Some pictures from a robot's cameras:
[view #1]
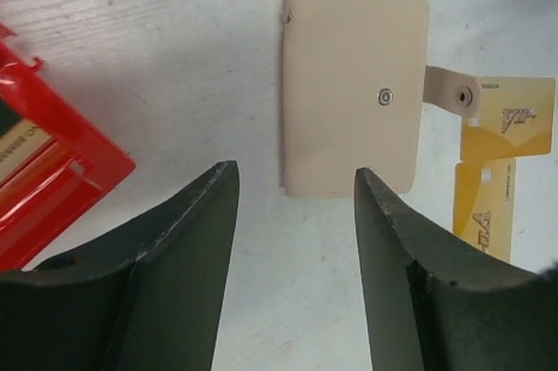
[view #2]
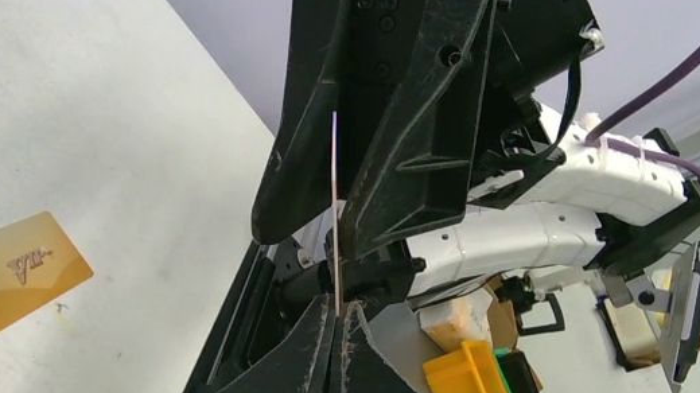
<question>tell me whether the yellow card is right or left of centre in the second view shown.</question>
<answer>left</answer>
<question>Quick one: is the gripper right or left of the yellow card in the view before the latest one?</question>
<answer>left</answer>
